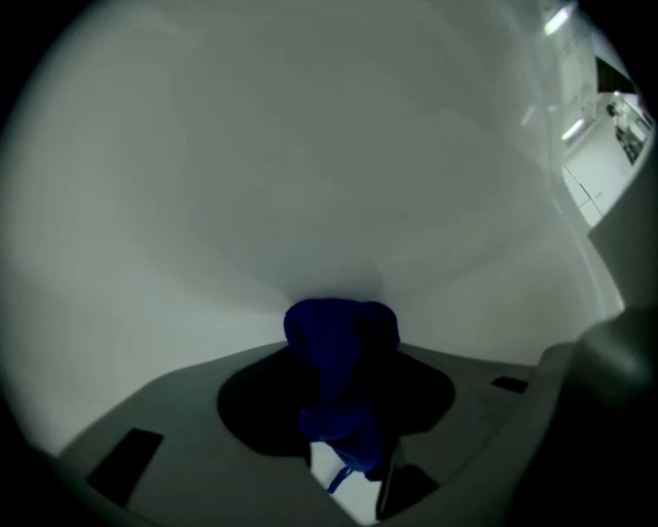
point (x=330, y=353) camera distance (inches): 2.9
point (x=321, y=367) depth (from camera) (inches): 2.8
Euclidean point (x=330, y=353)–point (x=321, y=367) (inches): 0.4
